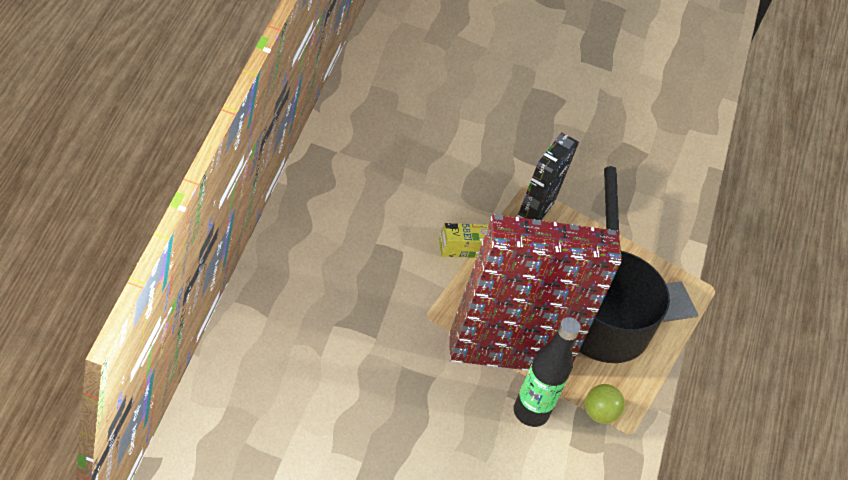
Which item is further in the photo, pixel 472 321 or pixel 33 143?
pixel 33 143

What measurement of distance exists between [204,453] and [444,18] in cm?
111.5

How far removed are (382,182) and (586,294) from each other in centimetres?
51.3

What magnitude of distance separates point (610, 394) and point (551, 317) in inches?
6.36

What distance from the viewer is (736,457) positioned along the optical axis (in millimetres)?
3792

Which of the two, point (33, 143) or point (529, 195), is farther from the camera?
point (33, 143)

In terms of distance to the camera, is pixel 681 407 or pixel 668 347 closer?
pixel 668 347

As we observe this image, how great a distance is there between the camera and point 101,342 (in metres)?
1.854

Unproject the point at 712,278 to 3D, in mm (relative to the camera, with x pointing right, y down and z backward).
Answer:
(743, 99, -4145)

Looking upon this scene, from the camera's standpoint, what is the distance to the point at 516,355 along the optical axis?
2.595m

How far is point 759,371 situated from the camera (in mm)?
3977

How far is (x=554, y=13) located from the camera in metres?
3.218

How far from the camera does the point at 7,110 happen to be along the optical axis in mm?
4016

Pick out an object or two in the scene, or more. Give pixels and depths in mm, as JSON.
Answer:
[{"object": "box", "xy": [531, 289], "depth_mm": 2465}]

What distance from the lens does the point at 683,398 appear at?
3.873 metres

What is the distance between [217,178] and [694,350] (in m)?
2.078

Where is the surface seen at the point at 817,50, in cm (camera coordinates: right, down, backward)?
(118.1, -56.9, -483.1)

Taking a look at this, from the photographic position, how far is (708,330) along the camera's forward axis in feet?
13.217
